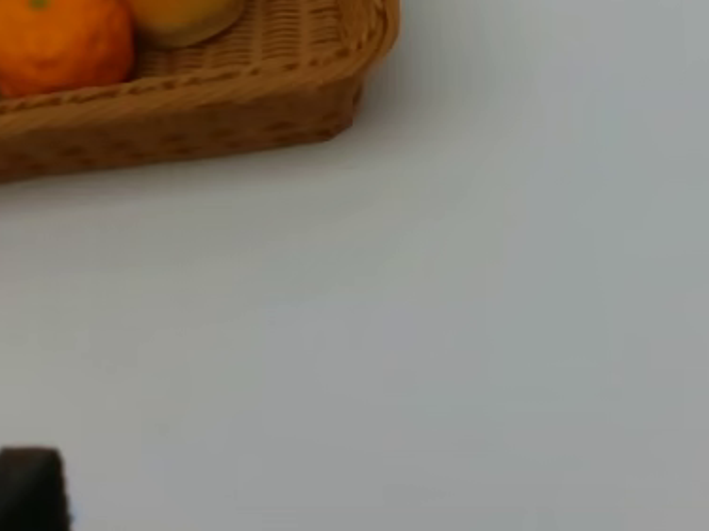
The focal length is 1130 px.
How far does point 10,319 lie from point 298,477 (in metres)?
0.156

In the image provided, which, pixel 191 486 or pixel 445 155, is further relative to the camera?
pixel 445 155

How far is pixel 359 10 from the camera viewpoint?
539 mm

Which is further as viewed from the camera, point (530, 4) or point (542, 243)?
point (530, 4)

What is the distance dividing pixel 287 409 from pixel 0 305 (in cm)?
14.5

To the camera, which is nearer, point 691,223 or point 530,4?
point 691,223

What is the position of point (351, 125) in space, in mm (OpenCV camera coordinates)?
(-1, -68, 546)

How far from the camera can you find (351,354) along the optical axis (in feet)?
1.500

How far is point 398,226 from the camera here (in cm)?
49.9

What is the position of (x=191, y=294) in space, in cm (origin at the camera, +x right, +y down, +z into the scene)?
(-7.0, 1.2, 49.0)

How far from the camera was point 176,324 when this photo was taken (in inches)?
18.93

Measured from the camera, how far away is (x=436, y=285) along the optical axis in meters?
0.475

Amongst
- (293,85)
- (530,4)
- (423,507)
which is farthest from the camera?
(530,4)

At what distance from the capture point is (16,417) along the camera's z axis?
1.516ft

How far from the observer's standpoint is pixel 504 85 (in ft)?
1.803

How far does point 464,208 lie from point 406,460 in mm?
128

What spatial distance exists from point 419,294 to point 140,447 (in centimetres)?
12.7

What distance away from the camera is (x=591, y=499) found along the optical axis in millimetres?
401

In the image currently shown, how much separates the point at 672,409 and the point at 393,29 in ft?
0.655

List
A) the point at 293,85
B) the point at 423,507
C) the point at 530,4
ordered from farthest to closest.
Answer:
the point at 530,4 > the point at 293,85 > the point at 423,507

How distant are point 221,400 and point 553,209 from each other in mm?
164

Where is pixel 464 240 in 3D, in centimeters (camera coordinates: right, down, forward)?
(4.8, -1.1, 48.9)

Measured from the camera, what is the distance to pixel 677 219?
47.9cm
